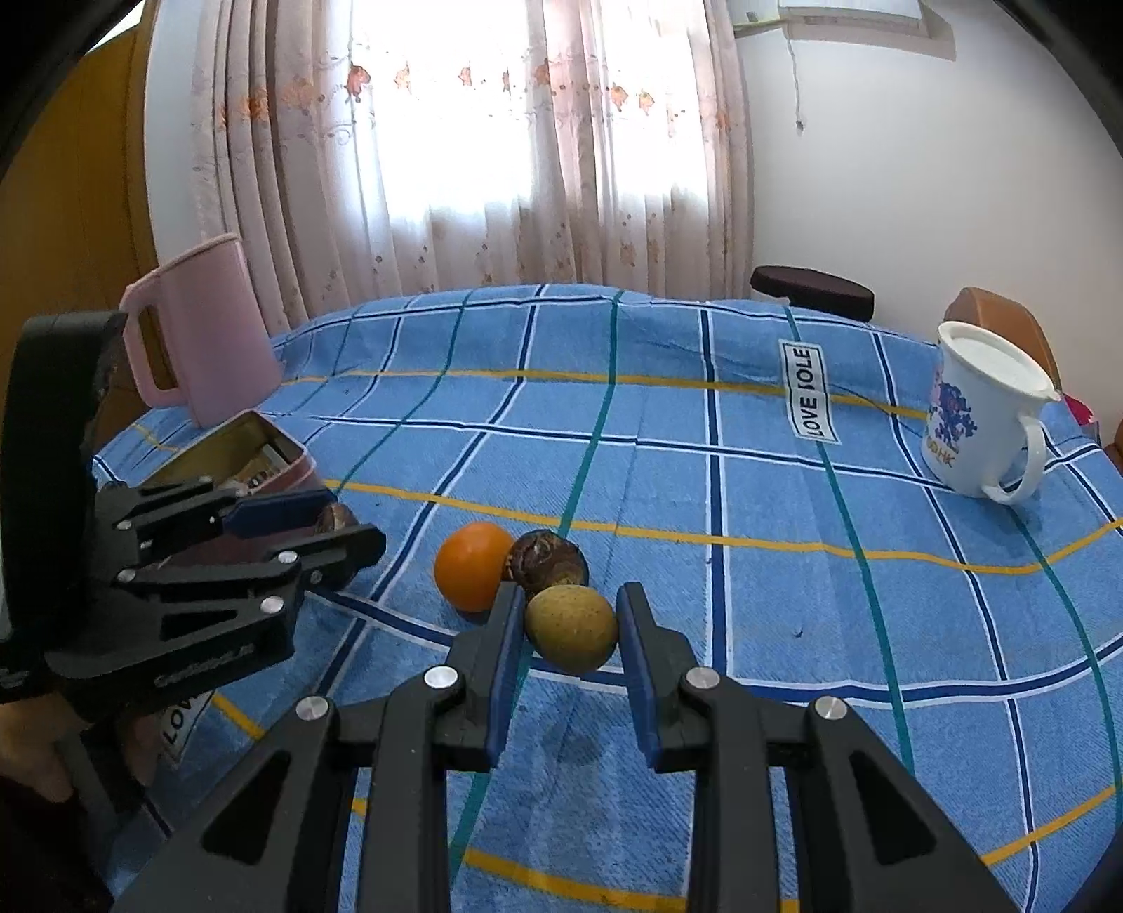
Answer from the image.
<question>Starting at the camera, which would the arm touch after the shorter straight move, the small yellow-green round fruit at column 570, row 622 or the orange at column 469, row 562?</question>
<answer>the small yellow-green round fruit</answer>
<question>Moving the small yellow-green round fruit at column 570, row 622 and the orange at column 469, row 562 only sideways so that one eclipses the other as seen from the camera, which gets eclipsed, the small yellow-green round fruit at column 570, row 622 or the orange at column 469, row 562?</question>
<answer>the orange</answer>
